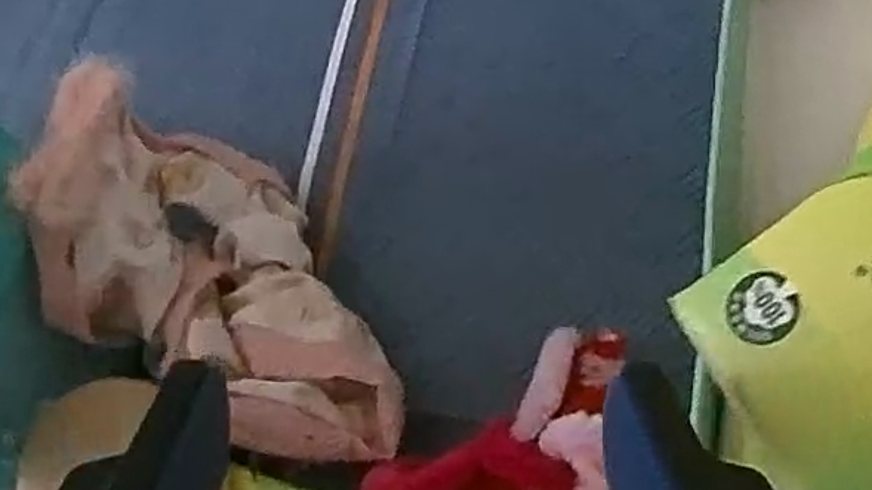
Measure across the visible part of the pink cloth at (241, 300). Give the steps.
True size ≈ 9.0 cm
Edges: (28, 158), (402, 408)
Size in the image = sqrt((402 - 28)^2 + (408 - 158)^2) = 450 px
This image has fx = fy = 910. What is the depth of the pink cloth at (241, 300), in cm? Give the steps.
Distance from the camera = focal length * true size / size in the image = 910 * 9.0 / 450 = 18.2 cm
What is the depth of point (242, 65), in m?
0.250
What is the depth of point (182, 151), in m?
0.206
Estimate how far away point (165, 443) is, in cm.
9.6
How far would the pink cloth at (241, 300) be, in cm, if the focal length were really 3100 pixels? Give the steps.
Distance from the camera = focal length * true size / size in the image = 3100 * 9.0 / 450 = 62.0 cm
